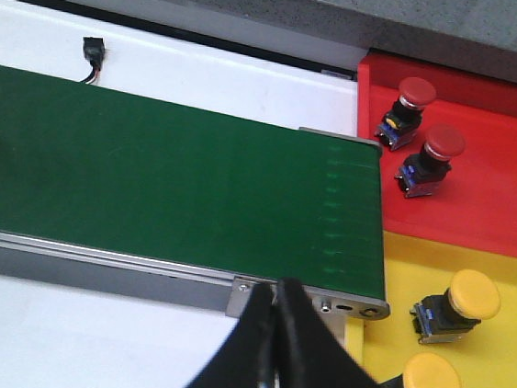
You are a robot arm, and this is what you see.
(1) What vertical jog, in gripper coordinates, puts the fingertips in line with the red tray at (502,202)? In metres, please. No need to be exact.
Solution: 0.11 m down
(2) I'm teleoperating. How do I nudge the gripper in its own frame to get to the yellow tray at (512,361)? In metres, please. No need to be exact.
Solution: 0.19 m to the right, 0.20 m down and 0.21 m forward
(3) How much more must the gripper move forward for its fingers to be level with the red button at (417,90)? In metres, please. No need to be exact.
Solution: 0.36 m
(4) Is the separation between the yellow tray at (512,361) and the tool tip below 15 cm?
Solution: no
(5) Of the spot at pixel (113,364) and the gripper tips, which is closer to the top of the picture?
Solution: the gripper tips
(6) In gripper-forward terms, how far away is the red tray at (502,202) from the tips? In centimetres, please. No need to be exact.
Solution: 35 cm
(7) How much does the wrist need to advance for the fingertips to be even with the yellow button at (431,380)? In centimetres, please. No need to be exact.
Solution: 13 cm
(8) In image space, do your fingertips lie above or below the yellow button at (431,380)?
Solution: above
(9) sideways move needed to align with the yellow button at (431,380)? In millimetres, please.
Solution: 95 mm to the right
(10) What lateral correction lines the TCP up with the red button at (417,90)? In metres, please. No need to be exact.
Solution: 0.14 m to the right
